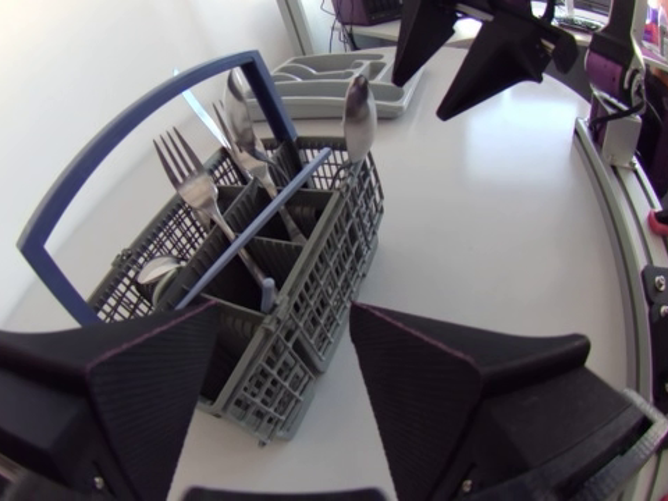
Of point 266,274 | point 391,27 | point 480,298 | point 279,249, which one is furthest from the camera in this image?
point 391,27

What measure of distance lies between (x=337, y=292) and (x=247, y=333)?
71 mm

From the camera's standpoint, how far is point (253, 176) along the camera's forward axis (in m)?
0.228

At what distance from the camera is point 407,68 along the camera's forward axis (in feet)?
0.711

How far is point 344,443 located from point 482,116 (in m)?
0.491

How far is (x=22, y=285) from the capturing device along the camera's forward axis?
400 mm

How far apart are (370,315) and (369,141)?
0.126 m

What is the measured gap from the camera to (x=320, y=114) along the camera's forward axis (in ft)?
1.741

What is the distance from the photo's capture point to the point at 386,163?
0.410 meters

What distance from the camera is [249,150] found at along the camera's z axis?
213 mm

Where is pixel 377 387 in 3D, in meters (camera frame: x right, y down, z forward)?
(0.014, 0.042, 0.090)

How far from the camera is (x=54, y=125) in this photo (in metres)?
0.419

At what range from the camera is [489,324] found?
0.238 meters

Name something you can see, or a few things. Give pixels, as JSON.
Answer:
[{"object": "divided tray", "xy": [337, 77]}]

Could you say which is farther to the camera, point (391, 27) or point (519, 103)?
point (391, 27)

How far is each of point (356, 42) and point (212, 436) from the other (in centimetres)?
149.6

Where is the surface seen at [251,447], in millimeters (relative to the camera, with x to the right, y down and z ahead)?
(-58, 157, 208)

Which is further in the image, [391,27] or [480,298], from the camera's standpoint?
[391,27]
